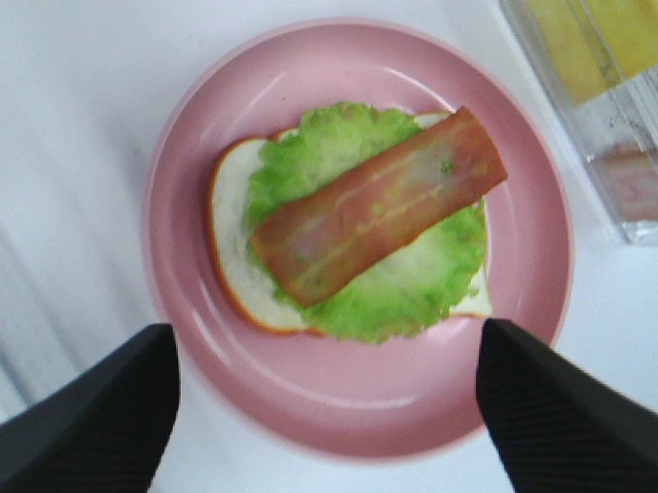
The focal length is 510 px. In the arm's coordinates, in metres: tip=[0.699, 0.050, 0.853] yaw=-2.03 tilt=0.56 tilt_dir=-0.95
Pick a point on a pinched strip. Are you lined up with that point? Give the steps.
Pinched strip: pixel (325, 236)
Going straight down, the gripper lands at: (253, 324)
Error right in the image ≈ 0.026 m
Error up in the image ≈ 0.037 m
Image right, in the arm's axes = (cos(yaw), sin(yaw)) = (cos(-2.03), sin(-2.03)) = (-0.443, -0.896)
Image up, in the arm's axes = (-sin(yaw), cos(yaw)) = (0.896, -0.443)
Move = error right × image right + error up × image up = 0.026 × (-0.443, -0.896) + 0.037 × (0.896, -0.443) = (0.022, -0.040) m
Target = tip + move = (0.699, 0.050) + (0.022, -0.040) = (0.721, 0.010) m
Length of the move = √(0.022² + (-0.040)²) = 0.046 m
Lined up (within 0.02 m)? 0.046 ≥ 0.02, so no
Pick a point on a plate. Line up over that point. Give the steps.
Plate: pixel (396, 397)
Going straight down, the gripper lands at: (253, 324)
Error right in the image ≈ 0.074 m
Error up in the image ≈ -0.037 m
Image right, in the arm's axes = (cos(yaw), sin(yaw)) = (cos(-2.03), sin(-2.03)) = (-0.443, -0.896)
Image up, in the arm's axes = (-sin(yaw), cos(yaw)) = (0.896, -0.443)
Move = error right × image right + error up × image up = 0.074 × (-0.443, -0.896) + (-0.037) × (0.896, -0.443) = (-0.066, -0.050) m
Target = tip + move = (0.699, 0.050) + (-0.066, -0.050) = (0.633, 0.000) m
Length of the move = √((-0.066)² + (-0.050)²) = 0.083 m
Lined up to begin with (within 0.02 m)? 0.083 ≥ 0.02, so no
